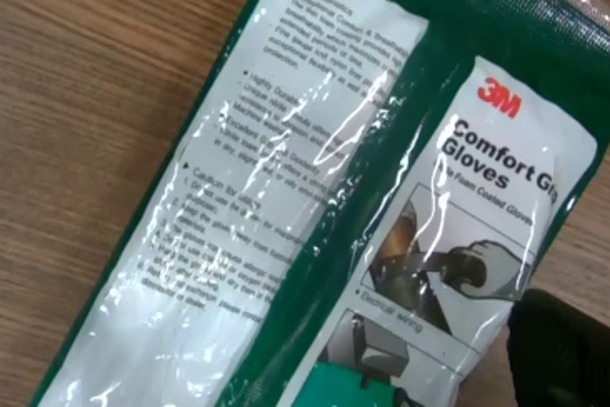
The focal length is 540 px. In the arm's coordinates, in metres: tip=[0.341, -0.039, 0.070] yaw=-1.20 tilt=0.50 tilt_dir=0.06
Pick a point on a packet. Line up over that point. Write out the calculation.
Packet: at (382, 164)
Where the gripper would land: (188, 247)
Error right in the image ≈ 0.064 m
Error up in the image ≈ 0.026 m
Image right, in the arm's axes = (cos(yaw), sin(yaw)) = (cos(-1.20), sin(-1.20)) = (0.362, -0.932)
Image up, in the arm's axes = (-sin(yaw), cos(yaw)) = (0.932, 0.362)
Move = error right × image right + error up × image up = 0.064 × (0.362, -0.932) + 0.026 × (0.932, 0.362) = (0.047, -0.050) m
Target = tip + move = (0.341, -0.039) + (0.047, -0.050) = (0.388, -0.089) m
Length of the move = √(0.047² + (-0.050)²) = 0.069 m
Lined up before the move (within 0.02 m)? 0.069 ≥ 0.02, so no
